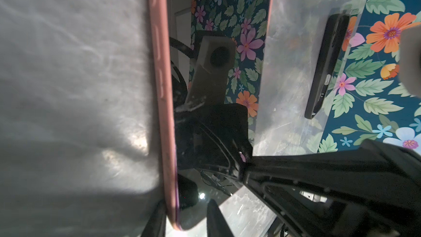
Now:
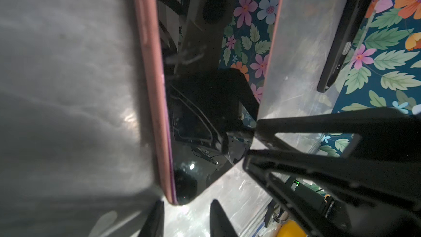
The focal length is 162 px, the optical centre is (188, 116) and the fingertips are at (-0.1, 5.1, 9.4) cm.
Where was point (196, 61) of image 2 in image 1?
[200, 107]
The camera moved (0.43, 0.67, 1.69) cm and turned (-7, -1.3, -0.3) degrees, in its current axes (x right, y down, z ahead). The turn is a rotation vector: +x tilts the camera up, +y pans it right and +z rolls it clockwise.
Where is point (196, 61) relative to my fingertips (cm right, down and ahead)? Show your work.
Match in image 1: (200, 107)
Lens distortion: small, but non-square pixels can throw off triangulation
Depth by eye: about 6.2 cm
Right of the camera = (x - centre x) * depth / focal length = (196 - 188) * 6.2 / 162 = 0.3 cm
Down from the camera = (y - centre y) * depth / focal length = (61 - 116) * 6.2 / 162 = -2.1 cm
Offset = (right, down, depth) - fingertips = (0.3, -2.1, 6.2) - (-0.1, 5.1, 9.4) = (0.4, -7.2, -3.2) cm
Would the fingertips close on that exact spot? no
